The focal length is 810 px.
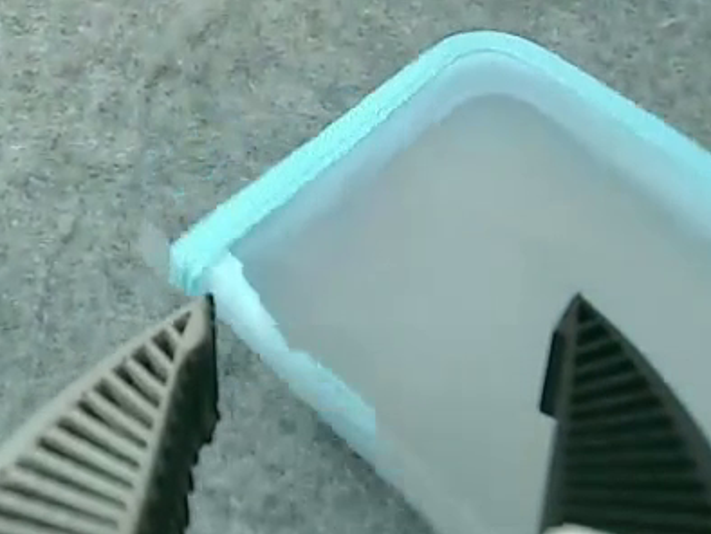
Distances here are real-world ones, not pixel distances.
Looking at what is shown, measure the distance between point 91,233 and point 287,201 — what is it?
5.4 cm

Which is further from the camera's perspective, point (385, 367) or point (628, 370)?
point (385, 367)

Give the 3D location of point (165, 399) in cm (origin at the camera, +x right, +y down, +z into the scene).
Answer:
(-2.4, 1.7, 10.4)

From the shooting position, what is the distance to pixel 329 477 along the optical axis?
19.9cm

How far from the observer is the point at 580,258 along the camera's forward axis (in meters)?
0.22

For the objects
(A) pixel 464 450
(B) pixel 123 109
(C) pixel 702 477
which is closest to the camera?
(C) pixel 702 477

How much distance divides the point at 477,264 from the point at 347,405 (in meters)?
0.05

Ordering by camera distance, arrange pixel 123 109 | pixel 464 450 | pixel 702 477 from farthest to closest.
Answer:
pixel 123 109, pixel 464 450, pixel 702 477

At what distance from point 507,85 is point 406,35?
0.124ft

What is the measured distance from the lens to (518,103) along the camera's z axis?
0.24m

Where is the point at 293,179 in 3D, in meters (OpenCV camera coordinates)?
(-0.017, -0.024, 0.221)

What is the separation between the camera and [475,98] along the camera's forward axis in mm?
236

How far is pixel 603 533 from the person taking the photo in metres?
0.09

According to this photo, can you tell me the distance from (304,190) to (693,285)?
0.11 meters

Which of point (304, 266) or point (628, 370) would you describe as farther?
point (304, 266)

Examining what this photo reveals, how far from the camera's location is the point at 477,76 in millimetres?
239

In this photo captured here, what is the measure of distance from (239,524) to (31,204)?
0.10 m

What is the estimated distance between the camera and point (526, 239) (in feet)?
0.72

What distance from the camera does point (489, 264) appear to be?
0.711ft

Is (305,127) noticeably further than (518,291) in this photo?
Yes

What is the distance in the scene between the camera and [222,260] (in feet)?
0.70

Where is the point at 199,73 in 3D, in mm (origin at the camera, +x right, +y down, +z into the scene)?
(-47, -58, 240)

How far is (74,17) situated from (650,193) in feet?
0.58
